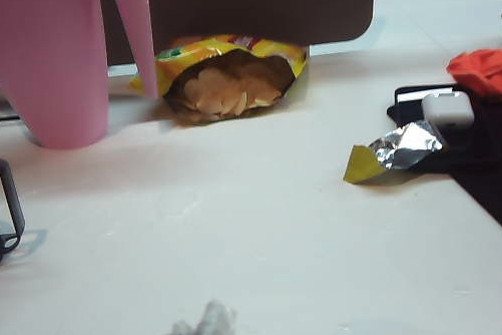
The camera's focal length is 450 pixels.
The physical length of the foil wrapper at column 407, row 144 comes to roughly 85 millimeters.
